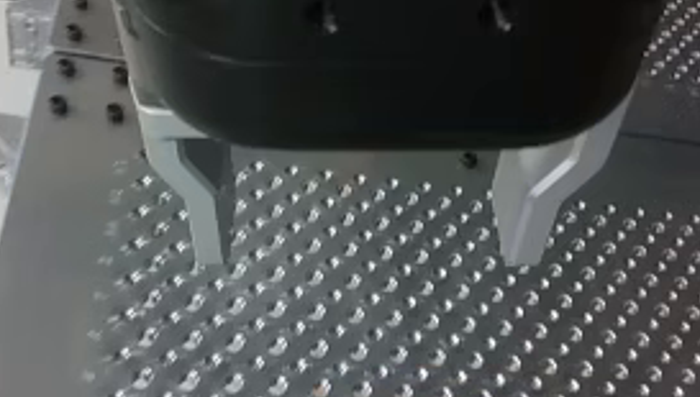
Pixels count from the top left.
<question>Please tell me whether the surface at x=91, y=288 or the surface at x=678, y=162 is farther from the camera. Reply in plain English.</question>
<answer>Between the surface at x=91, y=288 and the surface at x=678, y=162, the more distant from the lens is the surface at x=678, y=162.</answer>
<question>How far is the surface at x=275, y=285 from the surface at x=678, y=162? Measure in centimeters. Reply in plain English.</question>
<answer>The segment joining the surface at x=275, y=285 and the surface at x=678, y=162 has a length of 30.4 centimeters.</answer>
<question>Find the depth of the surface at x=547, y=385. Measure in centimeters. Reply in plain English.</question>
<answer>The surface at x=547, y=385 lies at roughly 39.3 centimeters from the camera.</answer>
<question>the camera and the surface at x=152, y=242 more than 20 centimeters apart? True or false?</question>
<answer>true</answer>
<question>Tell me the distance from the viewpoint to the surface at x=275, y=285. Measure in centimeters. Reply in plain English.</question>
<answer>From the lens, the surface at x=275, y=285 is about 38.6 centimeters away.</answer>
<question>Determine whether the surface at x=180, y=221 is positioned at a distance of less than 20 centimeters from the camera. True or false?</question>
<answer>false</answer>
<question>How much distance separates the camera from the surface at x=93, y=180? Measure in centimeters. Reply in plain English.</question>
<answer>The z-distance from the camera to the surface at x=93, y=180 is 39.6 centimeters.</answer>
